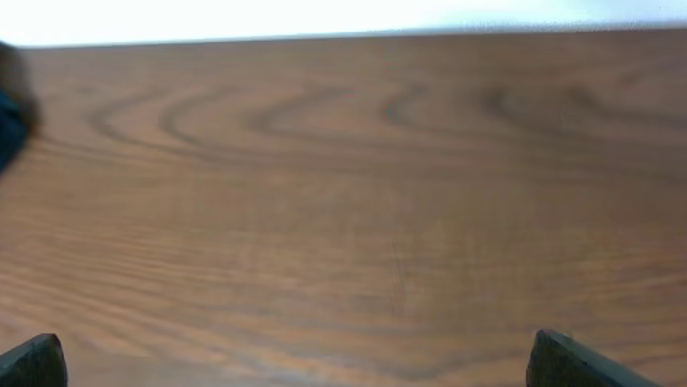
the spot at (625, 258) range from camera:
0.406 metres
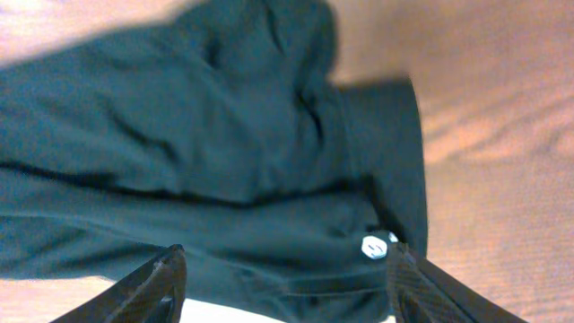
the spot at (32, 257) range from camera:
0.339 metres
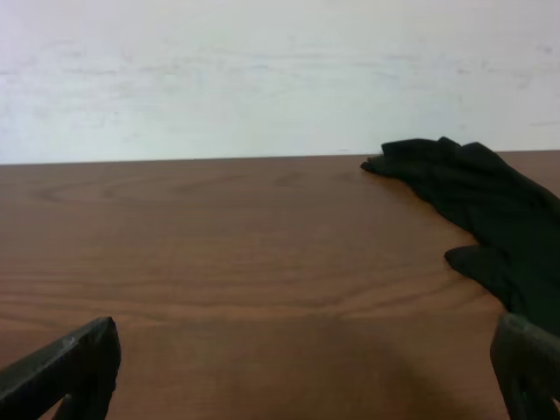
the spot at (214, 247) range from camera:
0.416 metres
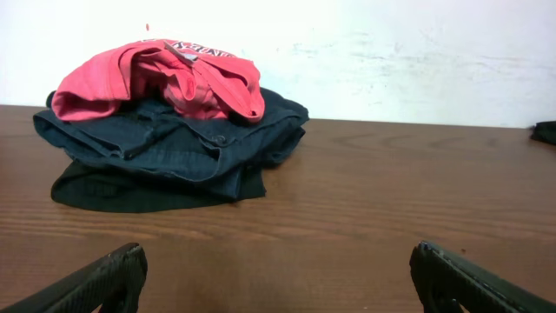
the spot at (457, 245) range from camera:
0.335 metres
